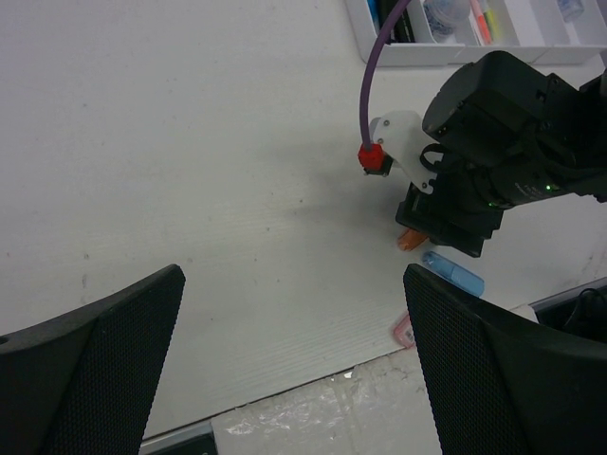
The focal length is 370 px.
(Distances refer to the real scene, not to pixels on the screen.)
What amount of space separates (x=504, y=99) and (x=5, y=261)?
0.410 meters

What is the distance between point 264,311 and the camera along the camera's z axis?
1.230ft

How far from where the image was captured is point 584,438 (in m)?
0.060

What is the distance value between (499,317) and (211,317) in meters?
0.309

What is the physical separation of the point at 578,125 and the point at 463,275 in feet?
0.785

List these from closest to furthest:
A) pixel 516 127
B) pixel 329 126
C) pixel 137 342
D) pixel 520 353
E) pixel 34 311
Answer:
1. pixel 520 353
2. pixel 137 342
3. pixel 516 127
4. pixel 34 311
5. pixel 329 126

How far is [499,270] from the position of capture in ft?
1.546

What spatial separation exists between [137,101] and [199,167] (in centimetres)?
9.4

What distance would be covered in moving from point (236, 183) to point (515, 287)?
0.373m

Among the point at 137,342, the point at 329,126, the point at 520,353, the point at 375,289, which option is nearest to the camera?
the point at 520,353

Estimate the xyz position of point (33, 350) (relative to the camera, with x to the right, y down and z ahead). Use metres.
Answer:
(-0.055, 0.024, 0.073)

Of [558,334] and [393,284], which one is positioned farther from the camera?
[393,284]

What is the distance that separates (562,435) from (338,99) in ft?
1.448

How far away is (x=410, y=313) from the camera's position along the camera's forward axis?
0.458ft

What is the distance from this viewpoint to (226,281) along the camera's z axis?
37.1 cm

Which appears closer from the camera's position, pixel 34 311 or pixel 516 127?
pixel 516 127

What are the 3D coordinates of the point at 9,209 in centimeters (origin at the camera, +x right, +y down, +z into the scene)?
(-27.0, -1.9, 32.8)

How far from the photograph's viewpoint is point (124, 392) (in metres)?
0.104

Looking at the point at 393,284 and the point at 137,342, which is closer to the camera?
the point at 137,342

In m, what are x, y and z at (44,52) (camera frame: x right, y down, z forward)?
(-0.266, -0.178, 0.367)

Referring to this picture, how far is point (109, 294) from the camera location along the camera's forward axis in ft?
1.106

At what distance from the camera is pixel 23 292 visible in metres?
0.318

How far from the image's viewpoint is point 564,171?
23.6 cm
